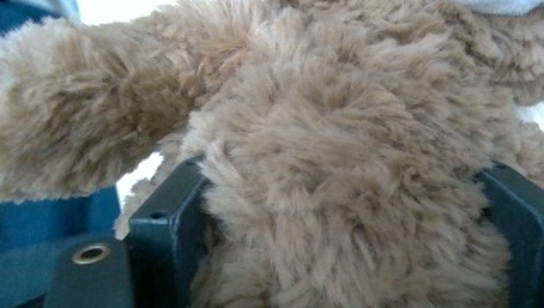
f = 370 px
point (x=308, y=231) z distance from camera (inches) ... 2.9
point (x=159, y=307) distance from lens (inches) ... 2.8
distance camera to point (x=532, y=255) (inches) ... 2.6
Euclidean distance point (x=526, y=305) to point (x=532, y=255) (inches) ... 0.4
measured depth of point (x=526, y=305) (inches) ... 2.7
